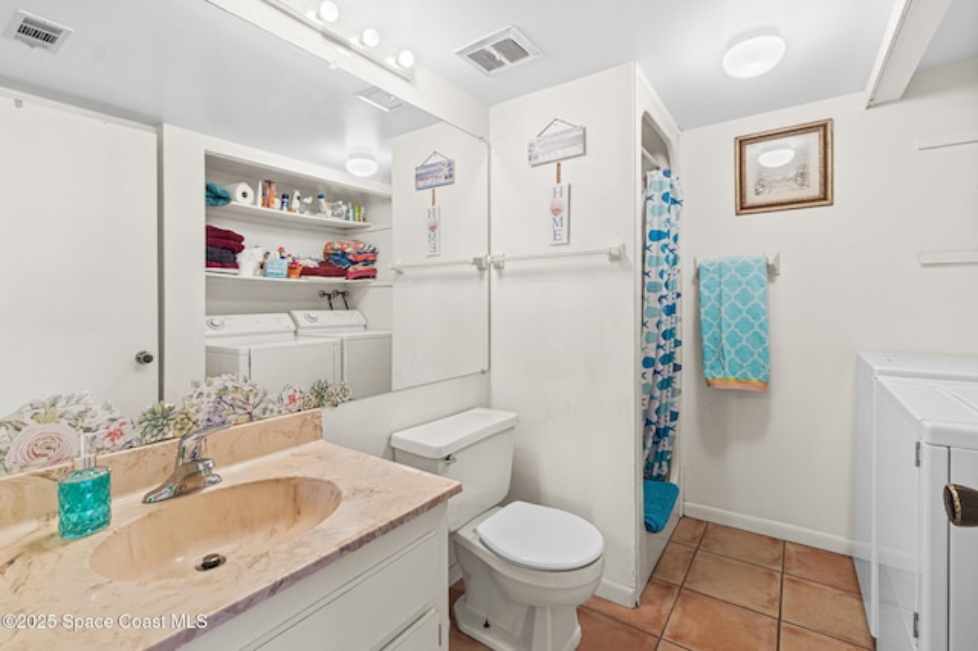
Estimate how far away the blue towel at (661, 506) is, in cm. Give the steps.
Edge pixels: (659, 480), (659, 533)
Real size ≈ 25.3 cm
Size in the image = 533 - 480 = 53 px
Focal length ≈ 440 px
Distance = focal length · real size / size in the image = 440 · 25.3 / 53 = 210.0 cm
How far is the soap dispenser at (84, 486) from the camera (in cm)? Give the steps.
Edge pixels: (83, 432), (85, 537)
Real size ≈ 21.0 cm
Size in the image = √((85 - 83)² + (537 - 432)²) = 105 px
Distance = focal length · real size / size in the image = 440 · 21.0 / 105 = 88.0 cm
